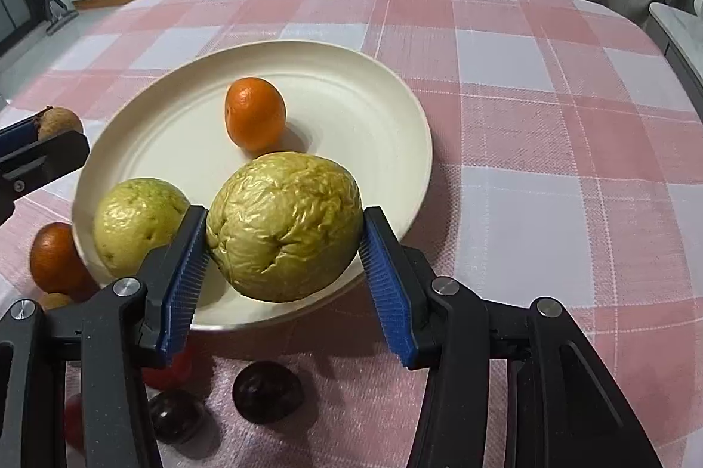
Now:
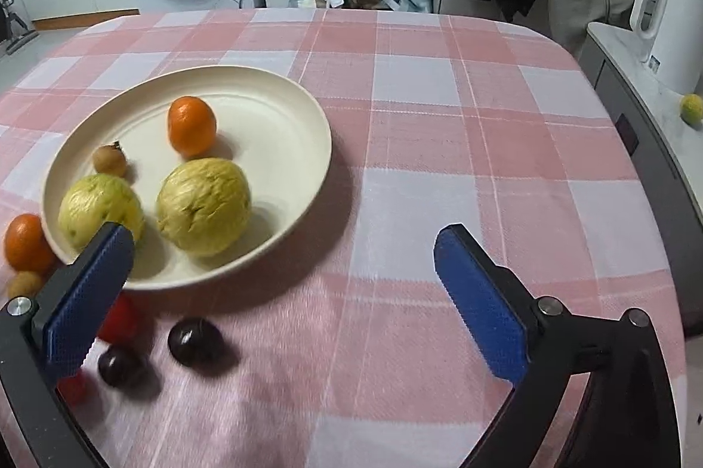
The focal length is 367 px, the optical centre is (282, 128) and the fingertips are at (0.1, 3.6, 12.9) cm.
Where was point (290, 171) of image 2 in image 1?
[376, 168]
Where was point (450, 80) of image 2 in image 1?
[539, 61]
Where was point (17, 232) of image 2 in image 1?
[44, 245]
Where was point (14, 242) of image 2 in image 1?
[41, 256]
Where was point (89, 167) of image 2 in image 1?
[131, 162]
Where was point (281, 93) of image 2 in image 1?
[359, 72]
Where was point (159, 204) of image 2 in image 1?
[221, 214]
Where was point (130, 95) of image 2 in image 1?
[179, 75]
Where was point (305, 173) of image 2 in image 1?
[395, 170]
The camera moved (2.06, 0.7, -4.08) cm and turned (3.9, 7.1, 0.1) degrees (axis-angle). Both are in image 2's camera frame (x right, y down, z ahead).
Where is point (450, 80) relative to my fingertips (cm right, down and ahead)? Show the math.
Match in image 1: (539, 61)
Lens distortion: too large to triangulate
Depth by eye: about 29.2 cm
Right of the camera: about 14.5 cm
Down from the camera: about -4.2 cm
Offset = (right, down, depth) - fingertips = (14.5, -4.2, 29.2) - (0.1, 3.6, 12.9) = (14.4, -7.8, 16.3) cm
Would the fingertips close on that exact spot? no
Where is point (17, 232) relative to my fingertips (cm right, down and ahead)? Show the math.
Match in image 1: (44, 245)
Lens distortion: significant, but it mostly cancels in the depth
Without the rotation = (44, 245) rotated by (-3.9, -7.1, -0.1) degrees = (-34, 287)
Parallax in y = 287 - 232 = 55 px
Pixels from centre = 287 - 128 = 159 px
Depth = (focal length * move down - pixels from centre * move ahead) / parallax = (367 * 0.7 - 159 * (-4.08)) / 55 = (256.9 - (-648.72)) / 55 = 905.62 / 55 = 16.5 cm
Right of the camera: about -15.4 cm
Down from the camera: about 6.0 cm
Offset = (right, down, depth) - fingertips = (-15.4, 6.0, 16.5) - (0.1, 3.6, 12.9) = (-15.5, 2.4, 3.6) cm
Would the fingertips close on that exact spot? no
